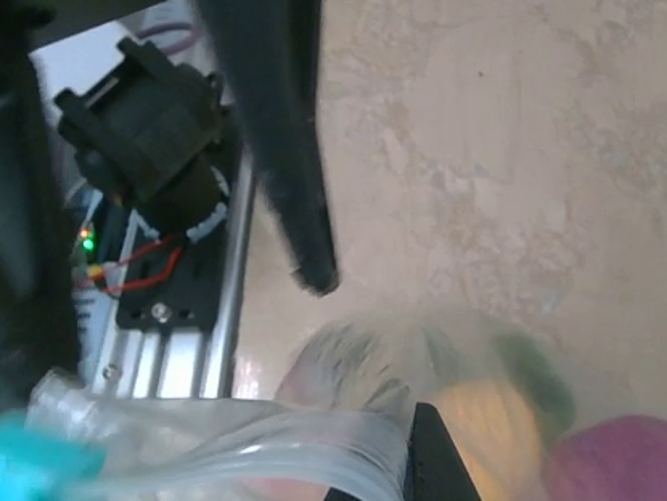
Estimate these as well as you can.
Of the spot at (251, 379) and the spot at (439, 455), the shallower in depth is the spot at (439, 455).
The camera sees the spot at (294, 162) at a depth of 88 millimeters.
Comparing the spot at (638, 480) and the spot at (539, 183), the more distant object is the spot at (539, 183).
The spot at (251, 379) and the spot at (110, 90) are 201 millimeters apart.
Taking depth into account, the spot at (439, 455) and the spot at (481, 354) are 348 millimeters apart.
